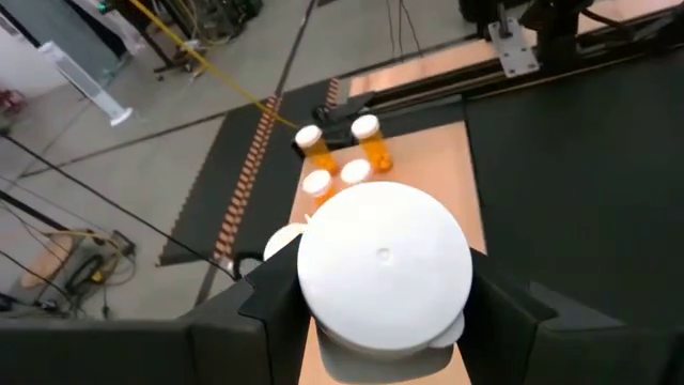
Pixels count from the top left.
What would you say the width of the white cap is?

3.8 centimeters

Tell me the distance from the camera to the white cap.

7.5 centimeters

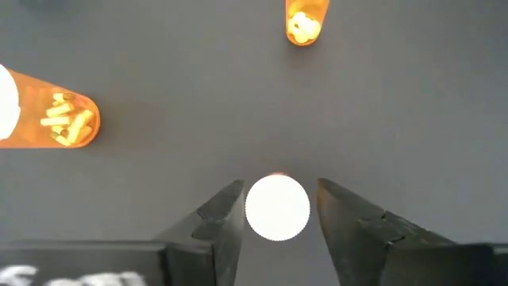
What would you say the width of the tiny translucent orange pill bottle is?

2.9 centimeters

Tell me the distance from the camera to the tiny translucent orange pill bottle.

11.1 centimeters

